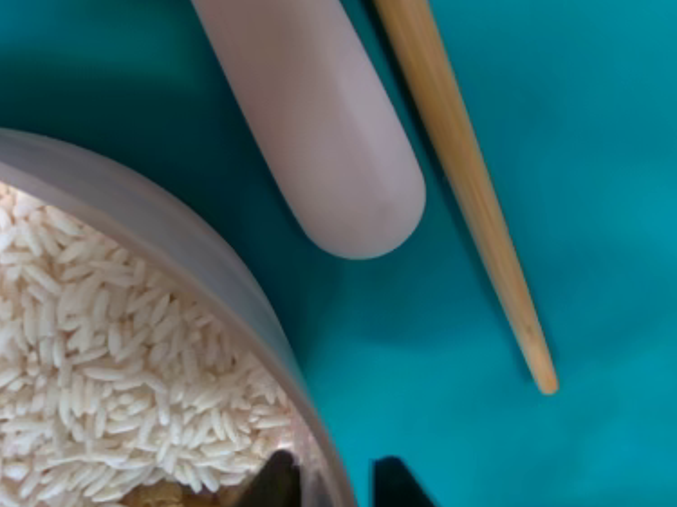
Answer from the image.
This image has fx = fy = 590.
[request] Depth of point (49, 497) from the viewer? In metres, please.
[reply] about 0.096 metres
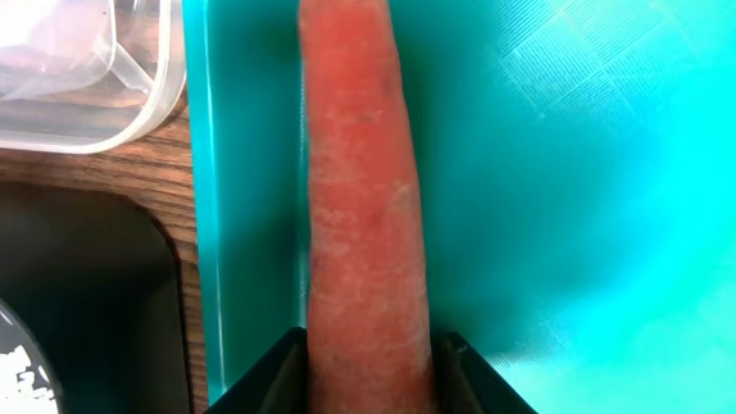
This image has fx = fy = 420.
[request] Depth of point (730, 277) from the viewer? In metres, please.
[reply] about 0.083 metres
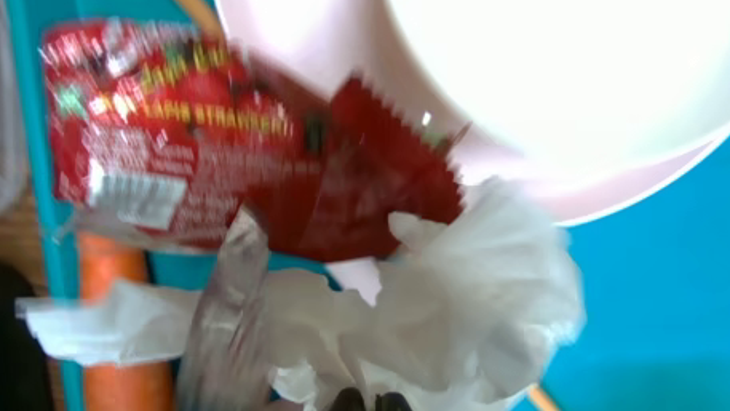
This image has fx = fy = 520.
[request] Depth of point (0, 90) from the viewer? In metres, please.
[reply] about 0.183 metres
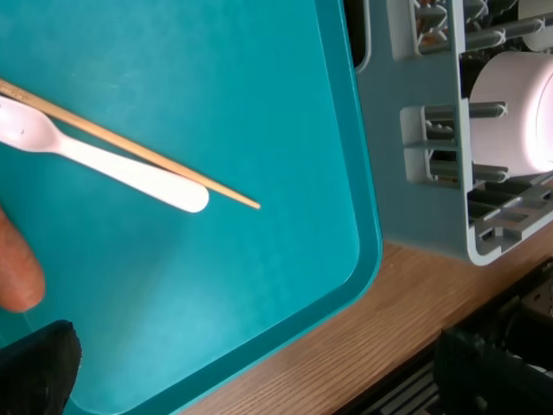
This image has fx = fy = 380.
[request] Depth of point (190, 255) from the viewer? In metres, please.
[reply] about 0.279 metres
